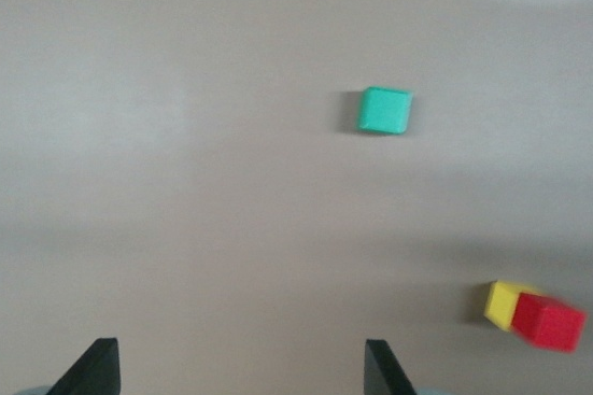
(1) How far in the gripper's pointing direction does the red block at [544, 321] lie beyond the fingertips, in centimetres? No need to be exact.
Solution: 29 cm
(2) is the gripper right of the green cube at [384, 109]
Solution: No
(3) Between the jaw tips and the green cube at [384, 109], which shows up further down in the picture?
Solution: The jaw tips
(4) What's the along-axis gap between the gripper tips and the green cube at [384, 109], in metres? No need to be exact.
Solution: 0.33 m
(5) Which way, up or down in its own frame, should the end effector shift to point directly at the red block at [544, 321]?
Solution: Down
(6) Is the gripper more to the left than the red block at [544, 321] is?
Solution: Yes
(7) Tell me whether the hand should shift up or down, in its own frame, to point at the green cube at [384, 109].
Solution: Up
